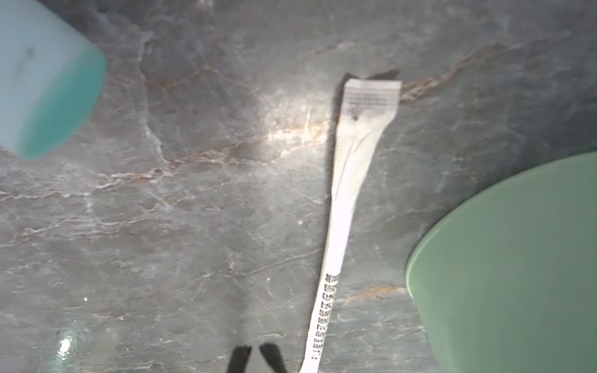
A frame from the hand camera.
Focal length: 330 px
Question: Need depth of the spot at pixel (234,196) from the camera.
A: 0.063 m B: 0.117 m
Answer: B

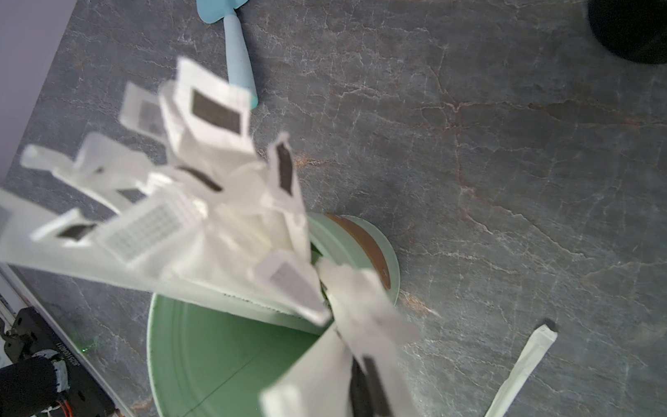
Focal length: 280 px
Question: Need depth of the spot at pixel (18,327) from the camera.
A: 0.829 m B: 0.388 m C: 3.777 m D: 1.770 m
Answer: B

